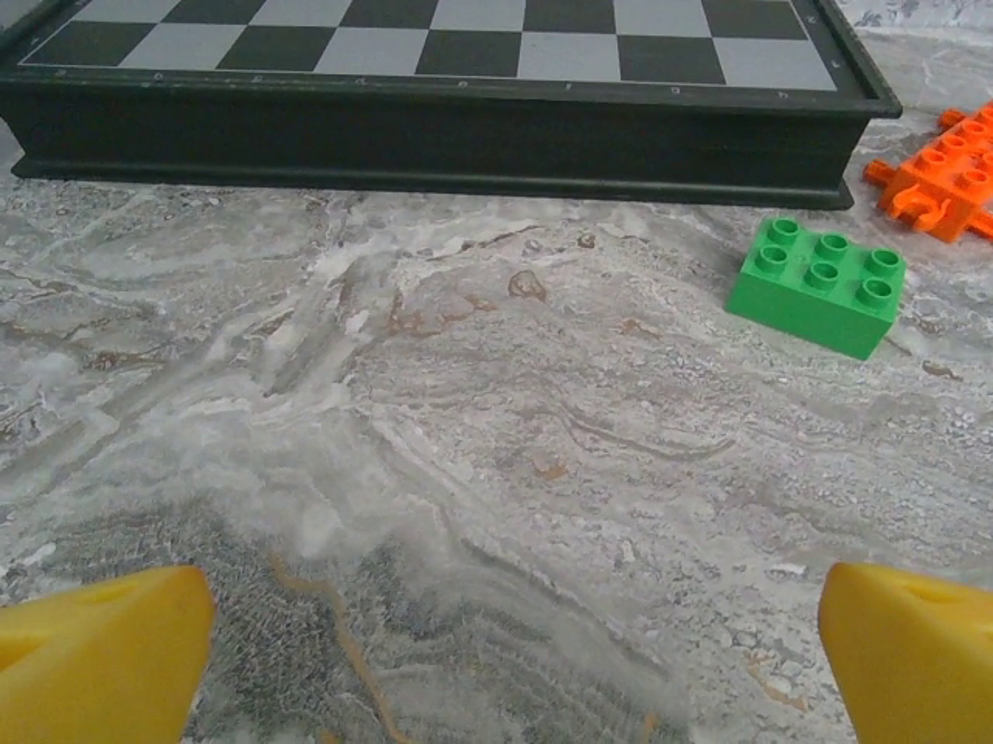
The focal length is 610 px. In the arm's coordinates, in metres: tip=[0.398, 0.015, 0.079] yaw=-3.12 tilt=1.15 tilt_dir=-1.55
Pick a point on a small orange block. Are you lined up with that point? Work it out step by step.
Small orange block: at (939, 189)
Where the gripper would land, going straight down: (510, 696)
Gap right in the picture ≈ 0.161 m
Gap up in the picture ≈ 0.168 m
Picture right, in the arm's axes = (cos(yaw), sin(yaw)) = (cos(-3.12), sin(-3.12)) = (-1.000, -0.022)
Picture up, in the arm's axes = (-sin(yaw), cos(yaw)) = (0.022, -1.000)
Move = gap right × picture right + gap up × picture up = 0.161 × (-1.000, -0.022) + 0.168 × (0.022, -1.000) = (-0.157, -0.172) m
Goal = tip + move = (0.398, 0.015) + (-0.157, -0.172) = (0.241, -0.157) m
Length of the move = √((-0.157)² + (-0.172)²) = 0.233 m
Lined up (within 0.02 m)? 0.233 ≥ 0.02, so no
